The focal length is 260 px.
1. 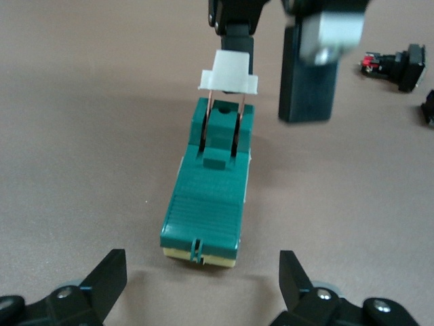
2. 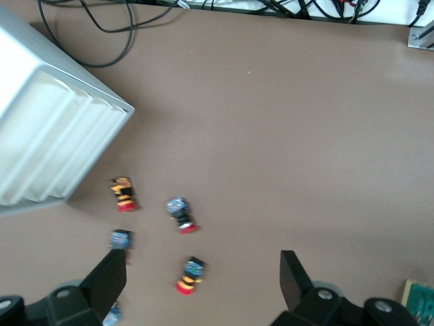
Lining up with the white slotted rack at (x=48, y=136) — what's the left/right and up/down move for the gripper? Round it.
Left by 27cm and up by 9cm.
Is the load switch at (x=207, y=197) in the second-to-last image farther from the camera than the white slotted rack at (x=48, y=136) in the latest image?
Nope.
